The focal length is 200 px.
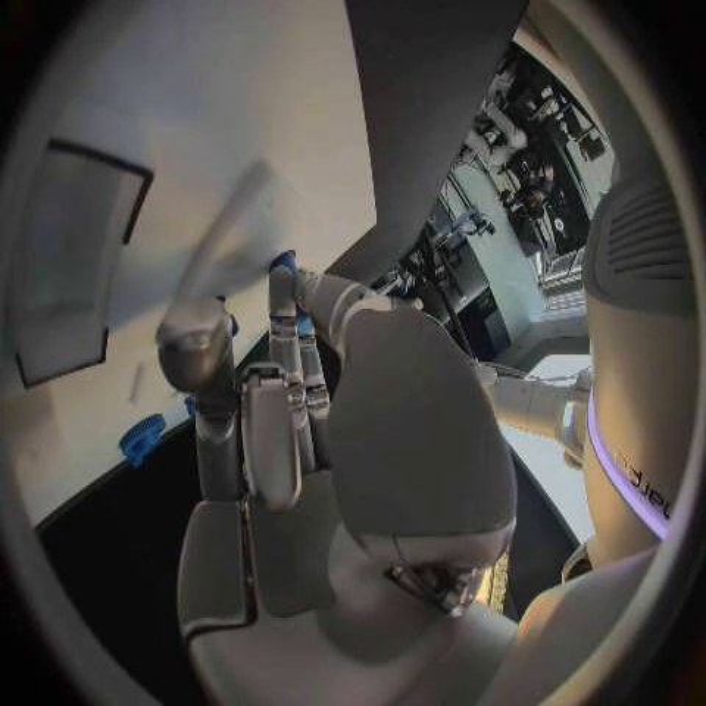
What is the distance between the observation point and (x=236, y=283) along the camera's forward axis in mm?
108

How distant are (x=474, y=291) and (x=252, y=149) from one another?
61.89 inches

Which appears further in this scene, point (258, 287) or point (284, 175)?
point (258, 287)

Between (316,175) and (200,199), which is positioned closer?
(200,199)

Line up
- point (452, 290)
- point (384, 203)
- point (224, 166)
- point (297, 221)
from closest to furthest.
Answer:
point (224, 166) < point (297, 221) < point (384, 203) < point (452, 290)

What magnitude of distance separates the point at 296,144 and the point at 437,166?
195 millimetres

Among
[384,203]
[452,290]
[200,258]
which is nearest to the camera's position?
[200,258]

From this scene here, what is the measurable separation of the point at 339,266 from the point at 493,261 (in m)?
3.037

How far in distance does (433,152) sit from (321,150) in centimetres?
13.4

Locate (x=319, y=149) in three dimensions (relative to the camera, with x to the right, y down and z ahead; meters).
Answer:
(-0.014, -0.078, 0.075)

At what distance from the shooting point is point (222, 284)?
99mm

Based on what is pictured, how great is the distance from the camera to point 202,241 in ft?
0.219

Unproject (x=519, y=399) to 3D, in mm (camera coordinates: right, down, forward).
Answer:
(363, 79, 322)

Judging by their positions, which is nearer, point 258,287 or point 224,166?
point 224,166

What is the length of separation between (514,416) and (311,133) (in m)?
0.490

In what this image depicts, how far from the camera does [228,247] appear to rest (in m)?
0.080

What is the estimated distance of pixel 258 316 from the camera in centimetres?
18.2

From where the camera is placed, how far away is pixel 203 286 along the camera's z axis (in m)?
0.086

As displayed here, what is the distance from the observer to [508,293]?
229.4cm

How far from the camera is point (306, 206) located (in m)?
0.105

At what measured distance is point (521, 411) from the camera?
1.029ft

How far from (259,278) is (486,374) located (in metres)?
0.482

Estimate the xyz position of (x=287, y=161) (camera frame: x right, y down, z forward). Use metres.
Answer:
(-0.027, -0.067, 0.069)
